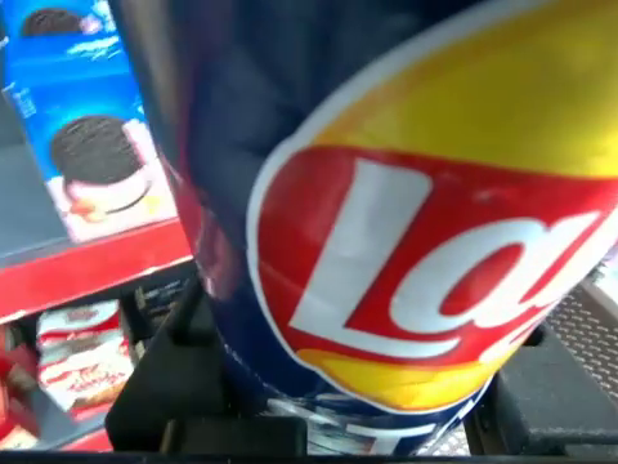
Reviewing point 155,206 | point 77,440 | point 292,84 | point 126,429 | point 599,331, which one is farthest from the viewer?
point 77,440

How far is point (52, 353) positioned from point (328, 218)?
613 millimetres

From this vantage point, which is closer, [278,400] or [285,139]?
[285,139]

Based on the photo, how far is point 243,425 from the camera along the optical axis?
67 millimetres

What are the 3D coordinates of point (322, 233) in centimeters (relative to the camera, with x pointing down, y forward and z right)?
(0.0, 4.5, 0.1)

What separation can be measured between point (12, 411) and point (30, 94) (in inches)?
18.85

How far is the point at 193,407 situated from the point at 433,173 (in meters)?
0.058

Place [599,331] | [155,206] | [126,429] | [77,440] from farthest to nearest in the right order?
[77,440] > [599,331] > [155,206] > [126,429]

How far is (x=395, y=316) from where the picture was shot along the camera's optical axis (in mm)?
51

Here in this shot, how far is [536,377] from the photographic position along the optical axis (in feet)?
0.253

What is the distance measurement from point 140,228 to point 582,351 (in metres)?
0.460

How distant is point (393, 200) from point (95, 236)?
31.3 centimetres

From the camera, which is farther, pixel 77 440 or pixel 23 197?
pixel 77 440

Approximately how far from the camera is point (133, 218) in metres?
0.311

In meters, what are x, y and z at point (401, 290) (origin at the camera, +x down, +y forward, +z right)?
(0.007, 0.048, 0.010)

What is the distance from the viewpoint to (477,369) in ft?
0.202

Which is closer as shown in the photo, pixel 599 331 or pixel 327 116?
pixel 327 116

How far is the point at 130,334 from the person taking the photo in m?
0.583

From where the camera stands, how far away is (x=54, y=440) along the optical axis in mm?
584

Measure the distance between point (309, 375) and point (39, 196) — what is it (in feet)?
1.212

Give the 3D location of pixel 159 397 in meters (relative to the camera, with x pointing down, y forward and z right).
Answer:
(0.029, 0.074, -0.026)

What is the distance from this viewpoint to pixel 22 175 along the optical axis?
365mm

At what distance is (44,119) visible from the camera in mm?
235
